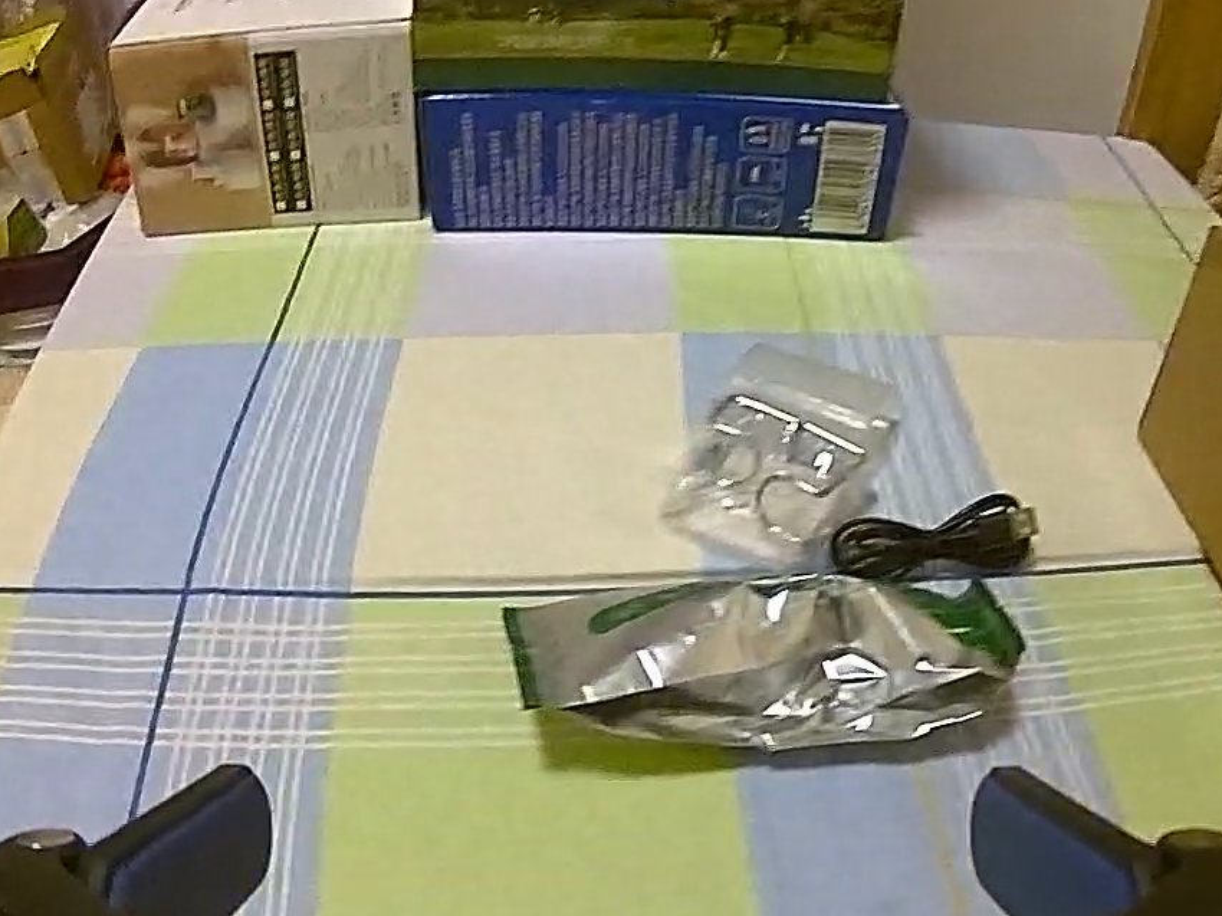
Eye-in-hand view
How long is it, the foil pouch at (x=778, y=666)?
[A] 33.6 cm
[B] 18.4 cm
[B] 18.4 cm
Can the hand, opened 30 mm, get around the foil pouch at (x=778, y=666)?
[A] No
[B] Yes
[A] No
